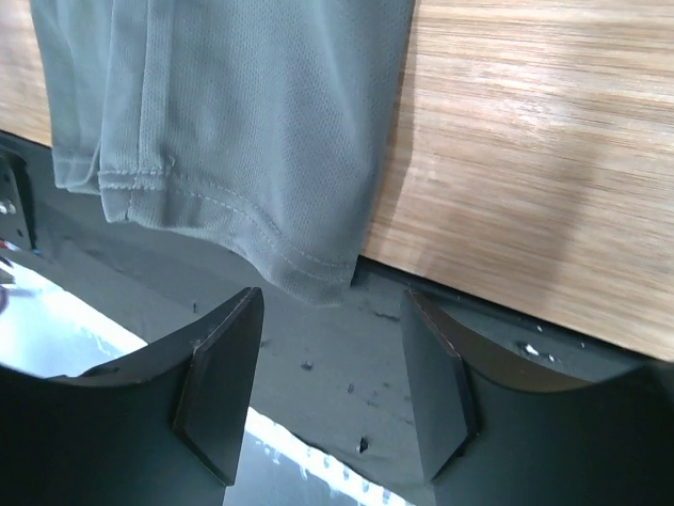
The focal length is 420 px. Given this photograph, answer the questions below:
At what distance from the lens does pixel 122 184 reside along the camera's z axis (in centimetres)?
15.9

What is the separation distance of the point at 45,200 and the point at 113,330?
0.322 ft

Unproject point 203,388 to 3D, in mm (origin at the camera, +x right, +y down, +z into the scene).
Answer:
(-28, 28, 86)

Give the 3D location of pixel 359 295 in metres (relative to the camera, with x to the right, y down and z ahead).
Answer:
(0.009, 0.017, 0.165)

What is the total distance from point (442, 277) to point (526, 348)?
1.40 inches

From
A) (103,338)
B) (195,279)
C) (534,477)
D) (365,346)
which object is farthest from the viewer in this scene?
(103,338)

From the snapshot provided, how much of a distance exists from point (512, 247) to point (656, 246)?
3.6cm

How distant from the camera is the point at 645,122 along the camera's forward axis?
0.334ft

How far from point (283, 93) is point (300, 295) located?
76mm

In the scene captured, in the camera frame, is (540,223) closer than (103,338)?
Yes

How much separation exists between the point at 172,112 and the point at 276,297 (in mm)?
88

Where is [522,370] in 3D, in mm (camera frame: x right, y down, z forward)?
(35, 22, 78)

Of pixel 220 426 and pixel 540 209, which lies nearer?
pixel 220 426

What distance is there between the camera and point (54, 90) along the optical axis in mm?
215

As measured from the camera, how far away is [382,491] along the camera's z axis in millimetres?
194

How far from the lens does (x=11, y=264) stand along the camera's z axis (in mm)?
342

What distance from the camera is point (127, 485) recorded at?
0.207ft

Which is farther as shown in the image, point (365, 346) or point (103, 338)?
point (103, 338)

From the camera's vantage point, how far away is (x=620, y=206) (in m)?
0.111

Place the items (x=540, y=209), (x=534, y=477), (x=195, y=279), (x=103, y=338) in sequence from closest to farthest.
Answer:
1. (x=534, y=477)
2. (x=540, y=209)
3. (x=195, y=279)
4. (x=103, y=338)

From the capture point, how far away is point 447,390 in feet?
0.296

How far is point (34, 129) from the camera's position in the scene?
0.258 m

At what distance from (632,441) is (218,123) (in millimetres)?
161
